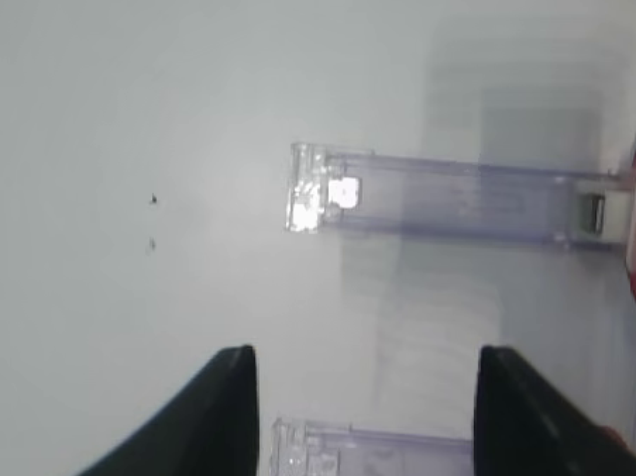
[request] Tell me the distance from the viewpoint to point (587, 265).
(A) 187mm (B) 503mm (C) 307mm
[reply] (C)
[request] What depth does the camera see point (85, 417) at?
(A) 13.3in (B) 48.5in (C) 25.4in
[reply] (A)
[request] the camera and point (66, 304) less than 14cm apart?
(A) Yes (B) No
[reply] (B)
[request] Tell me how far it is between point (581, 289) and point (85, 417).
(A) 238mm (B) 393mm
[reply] (A)
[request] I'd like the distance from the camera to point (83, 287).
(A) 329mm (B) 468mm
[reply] (A)
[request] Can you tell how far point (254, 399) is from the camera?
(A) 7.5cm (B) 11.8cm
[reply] (B)
